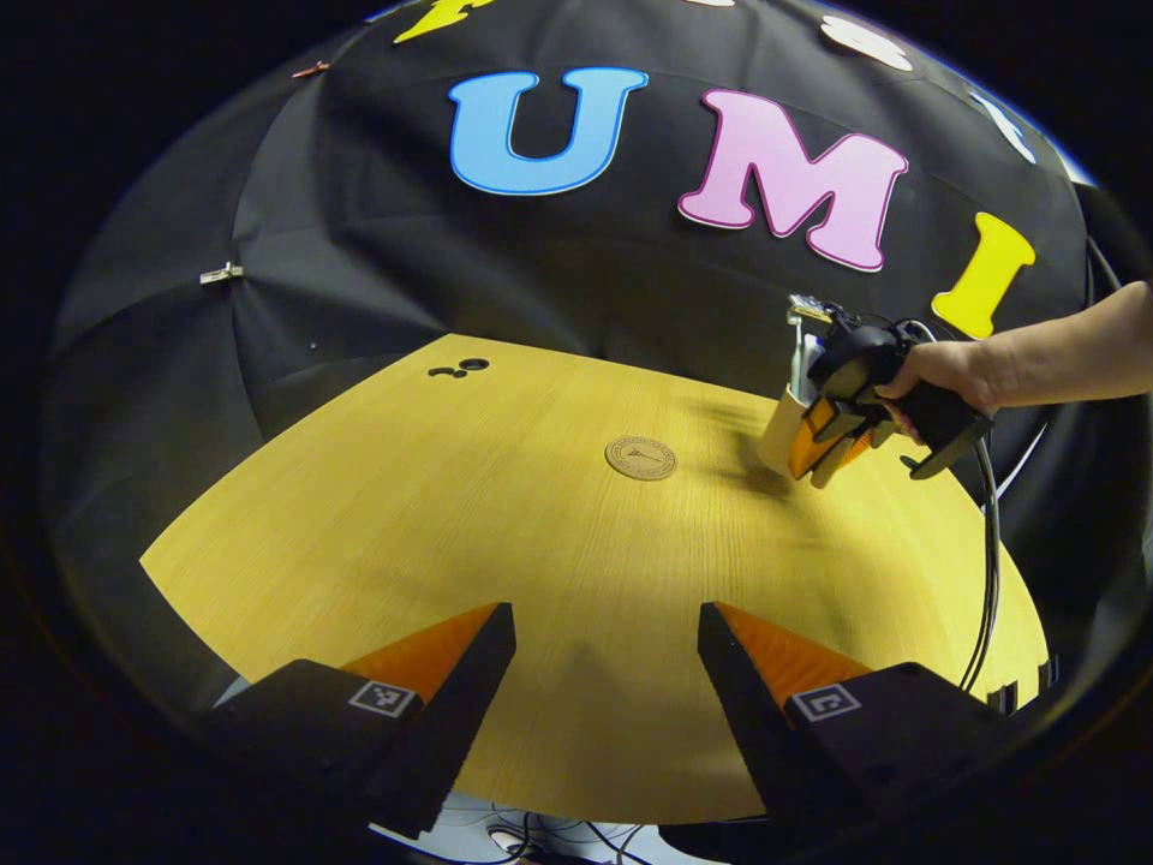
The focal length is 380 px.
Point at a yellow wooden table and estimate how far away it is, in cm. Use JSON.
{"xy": [518, 564], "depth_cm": 30.3}
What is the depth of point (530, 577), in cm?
29.4
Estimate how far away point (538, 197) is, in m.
0.48
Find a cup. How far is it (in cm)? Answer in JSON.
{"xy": [781, 431], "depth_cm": 43.2}
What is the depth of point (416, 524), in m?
0.32
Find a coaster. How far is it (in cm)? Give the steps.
Pixel: (640, 458)
Opposite edges: (605, 458), (676, 458)
Size in the image = 676 - 605 = 71 px
Real size ≈ 9.1 cm
Distance = focal length * real size / size in the image = 380 * 9.1 / 71 = 48.7 cm
